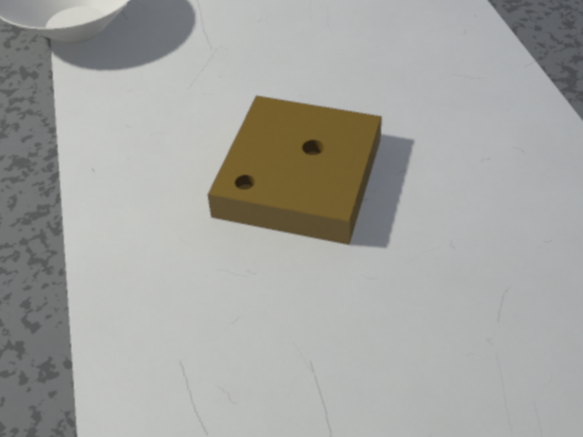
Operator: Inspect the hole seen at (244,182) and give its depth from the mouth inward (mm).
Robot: 7
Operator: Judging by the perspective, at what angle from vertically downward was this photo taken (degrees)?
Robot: 41
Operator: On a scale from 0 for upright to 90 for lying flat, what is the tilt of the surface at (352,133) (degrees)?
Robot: 90
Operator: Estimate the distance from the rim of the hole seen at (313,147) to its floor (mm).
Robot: 9
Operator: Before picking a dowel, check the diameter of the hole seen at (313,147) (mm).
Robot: 11
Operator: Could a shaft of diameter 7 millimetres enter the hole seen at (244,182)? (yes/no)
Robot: Yes.
